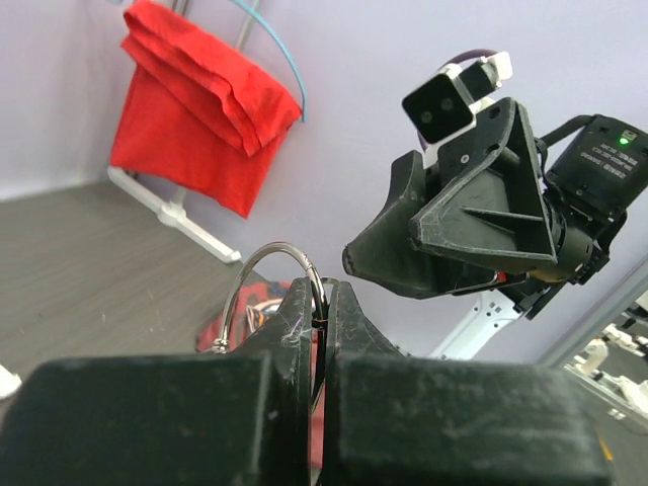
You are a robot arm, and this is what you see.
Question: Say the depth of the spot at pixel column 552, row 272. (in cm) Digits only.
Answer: 28

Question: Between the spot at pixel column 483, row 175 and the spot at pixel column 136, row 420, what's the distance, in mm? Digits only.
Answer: 203

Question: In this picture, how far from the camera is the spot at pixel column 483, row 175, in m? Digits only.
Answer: 0.20

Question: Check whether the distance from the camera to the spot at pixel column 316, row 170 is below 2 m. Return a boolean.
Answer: true

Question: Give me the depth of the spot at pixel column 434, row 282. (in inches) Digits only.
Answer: 9

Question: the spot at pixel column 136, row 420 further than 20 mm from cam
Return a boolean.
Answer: true

